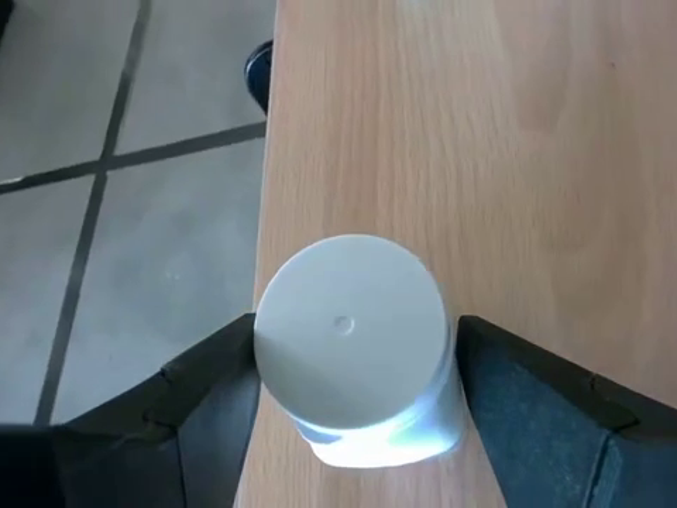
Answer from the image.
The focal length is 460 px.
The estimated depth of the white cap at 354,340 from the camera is 3 inches.
